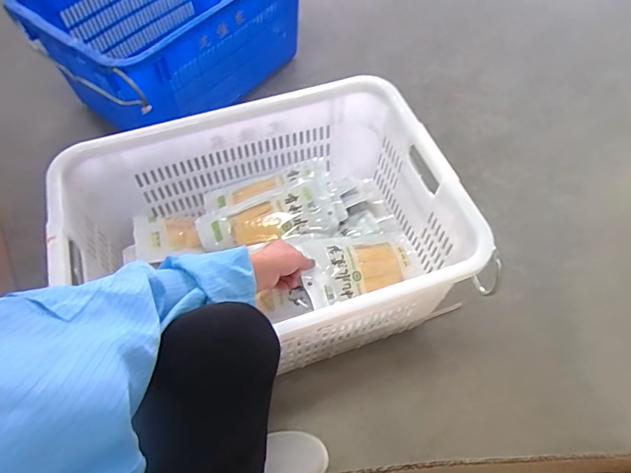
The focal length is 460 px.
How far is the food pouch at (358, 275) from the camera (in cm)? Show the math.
Endpoints: (301, 280), (410, 245)
True span ≈ 20.0 cm
Apparent span = √((410 - 301)² + (280 - 245)²) = 114 px
Distance from the camera = focal length · true span / apparent span = 460 · 20.0 / 114 = 80.7 cm
